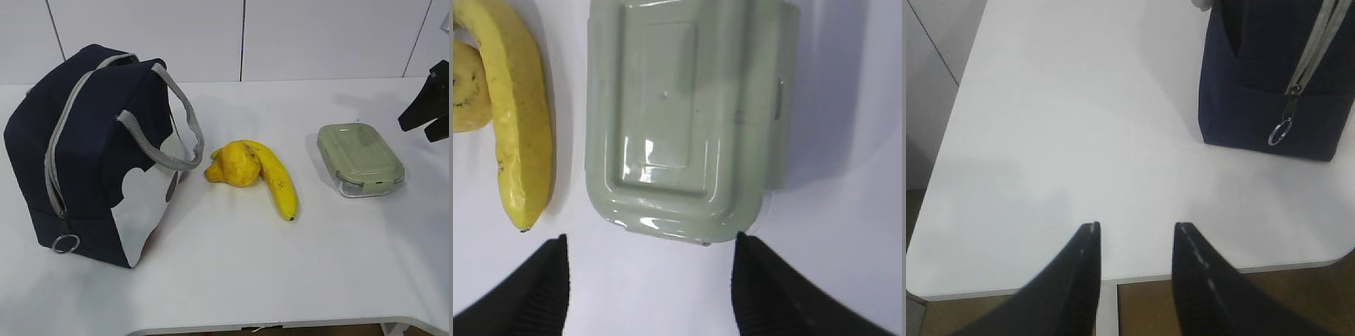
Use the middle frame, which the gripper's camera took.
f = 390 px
Operator: lateral delta fingertips to the banana located at (514, 121)
A) left: 8.9 cm B) right: 8.9 cm
Robot: A) left: 8.9 cm
Operator: How far away along the pointing direction is the lunch box located at (686, 121) from the gripper fingertips?
A) 8.3 cm B) 2.3 cm C) 15.7 cm D) 4.4 cm
Robot: A) 8.3 cm
Operator: How far is the banana located at (514, 121) beyond where the jaws currently end, along the gripper axis?
A) 16.7 cm B) 35.1 cm C) 73.6 cm D) 8.0 cm
Robot: A) 16.7 cm
Operator: How far above or below the gripper's pointing line does the lunch box located at (686, 121) sit in the in-hand camera?
Robot: up: 2.0 cm
Operator: Please report the left/right offset of the lunch box located at (686, 121) from the gripper.
Robot: right: 2.0 cm
